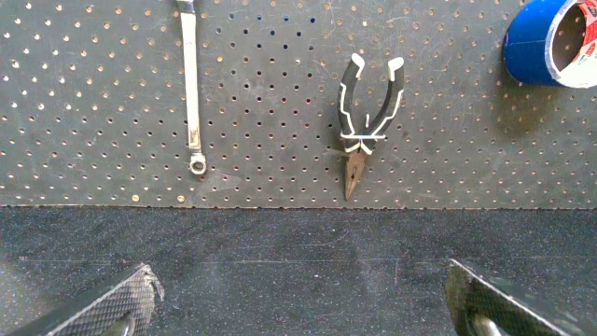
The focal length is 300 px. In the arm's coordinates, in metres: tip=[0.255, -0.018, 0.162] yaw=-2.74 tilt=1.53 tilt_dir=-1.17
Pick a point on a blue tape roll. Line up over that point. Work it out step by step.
Blue tape roll: pixel (548, 40)
Spot straight below the gripper: below the picture
Offset right in the picture ≈ 0.206 m
Offset up in the picture ≈ 0.233 m
Picture right, in the arm's axes = (cos(yaw), sin(yaw)) = (cos(-2.74), sin(-2.74)) = (-0.920, -0.391)
Picture up, in the arm's axes = (-sin(yaw), cos(yaw)) = (0.391, -0.920)
Move = offset right × picture right + offset up × picture up = 0.206 × (-0.920, -0.391) + 0.233 × (0.391, -0.920) = (-0.098, -0.295) m
Goal = tip + move = (0.255, -0.018) + (-0.098, -0.295) = (0.157, -0.313) m
Distance to move = √((-0.098)² + (-0.295)²) = 0.311 m
Lined up to begin with (within 0.02 m)? 0.311 ≥ 0.02, so no
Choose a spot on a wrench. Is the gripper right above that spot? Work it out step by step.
Wrench: pixel (191, 84)
Spot straight below the gripper: below the picture
Offset right in the picture ≈ -0.113 m
Offset up in the picture ≈ 0.223 m
Picture right, in the arm's axes = (cos(yaw), sin(yaw)) = (cos(-2.74), sin(-2.74)) = (-0.920, -0.391)
Picture up, in the arm's axes = (-sin(yaw), cos(yaw)) = (0.391, -0.920)
Move = offset right × picture right + offset up × picture up = -0.113 × (-0.920, -0.391) + 0.223 × (0.391, -0.920) = (0.191, -0.161) m
Goal = tip + move = (0.255, -0.018) + (0.191, -0.161) = (0.446, -0.179) m
Distance to move = √(0.191² + (-0.161)²) = 0.250 m
Lined up (within 0.02 m)? 0.250 ≥ 0.02, so no
